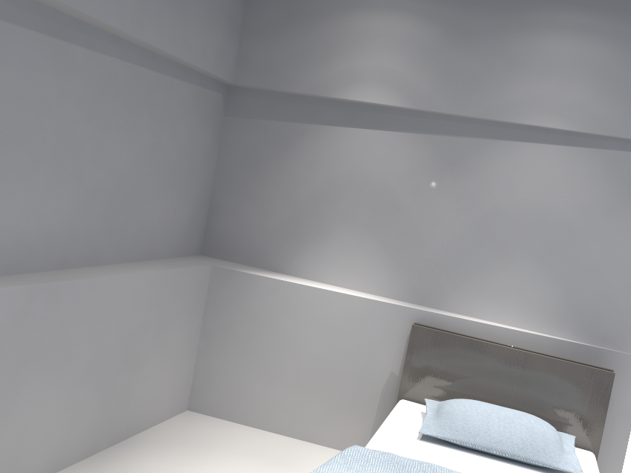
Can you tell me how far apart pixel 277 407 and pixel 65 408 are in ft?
4.31

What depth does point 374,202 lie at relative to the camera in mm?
3897

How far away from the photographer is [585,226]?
3541 mm

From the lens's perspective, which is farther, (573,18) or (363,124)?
(363,124)

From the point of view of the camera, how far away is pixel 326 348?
3.81m

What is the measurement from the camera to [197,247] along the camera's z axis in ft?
13.8

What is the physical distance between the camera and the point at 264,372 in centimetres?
389

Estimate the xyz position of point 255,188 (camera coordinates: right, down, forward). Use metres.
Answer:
(-0.38, -0.30, 4.13)

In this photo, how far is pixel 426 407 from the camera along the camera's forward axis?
130 inches

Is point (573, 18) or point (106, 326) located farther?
point (573, 18)

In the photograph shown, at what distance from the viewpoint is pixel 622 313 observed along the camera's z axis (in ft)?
11.5

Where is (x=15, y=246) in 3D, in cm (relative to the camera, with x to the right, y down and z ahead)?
(-123, 4, 270)

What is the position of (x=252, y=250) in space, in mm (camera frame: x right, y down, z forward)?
(-394, 89, 4148)

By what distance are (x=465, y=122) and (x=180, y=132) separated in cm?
161

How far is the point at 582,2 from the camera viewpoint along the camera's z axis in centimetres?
347

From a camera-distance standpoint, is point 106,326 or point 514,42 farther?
point 514,42

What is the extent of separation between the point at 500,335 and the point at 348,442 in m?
1.06

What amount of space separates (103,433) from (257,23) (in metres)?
2.48

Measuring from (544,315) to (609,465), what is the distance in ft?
2.77

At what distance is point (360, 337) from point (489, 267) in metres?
0.82

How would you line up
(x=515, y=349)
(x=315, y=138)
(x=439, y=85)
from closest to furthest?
1. (x=515, y=349)
2. (x=439, y=85)
3. (x=315, y=138)

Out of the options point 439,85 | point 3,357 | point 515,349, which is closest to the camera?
point 3,357

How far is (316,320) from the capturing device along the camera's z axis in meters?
3.82
